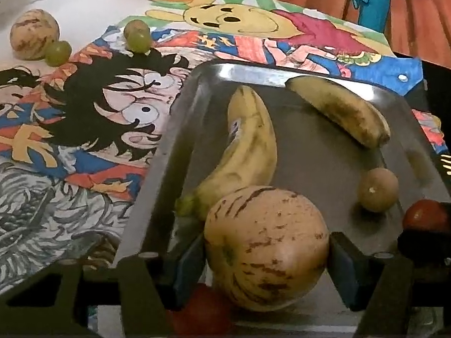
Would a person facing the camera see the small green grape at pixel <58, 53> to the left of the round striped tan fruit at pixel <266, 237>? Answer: No.
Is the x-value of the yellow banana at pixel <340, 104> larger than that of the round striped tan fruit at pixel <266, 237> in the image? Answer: Yes.
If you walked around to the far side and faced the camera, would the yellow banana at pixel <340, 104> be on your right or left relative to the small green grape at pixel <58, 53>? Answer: Left.
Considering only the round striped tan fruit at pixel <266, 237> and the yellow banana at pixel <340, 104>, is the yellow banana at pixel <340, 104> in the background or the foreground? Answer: The background.
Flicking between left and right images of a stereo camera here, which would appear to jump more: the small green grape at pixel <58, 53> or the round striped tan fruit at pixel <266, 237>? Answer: The round striped tan fruit.
